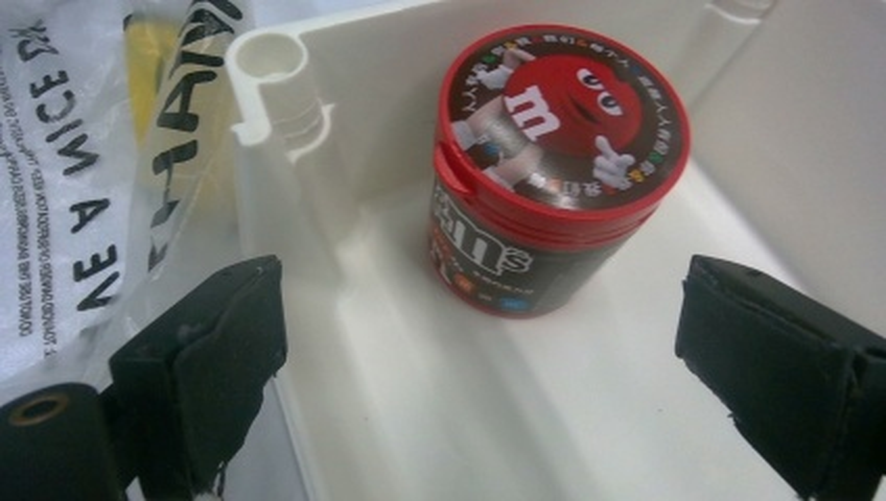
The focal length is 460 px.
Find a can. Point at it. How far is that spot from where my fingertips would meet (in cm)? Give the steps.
Where the fingertips would meet: pixel (478, 276), depth ≈ 11.2 cm
Can: pixel (561, 140), depth ≈ 10.6 cm
Ahead = object depth - fingertip depth = 10.6 - 11.2 = -0.6 cm
Right of the fingertips ≈ 1.9 cm
Down from the fingertips ≈ -3.2 cm
Total distance = √(ahead² + right² + down²) = √((-0.6)² + 1.9² + (-3.2)²) = 3.8 cm
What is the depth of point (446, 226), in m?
0.135
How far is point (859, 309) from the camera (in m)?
0.168
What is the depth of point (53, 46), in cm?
19.5
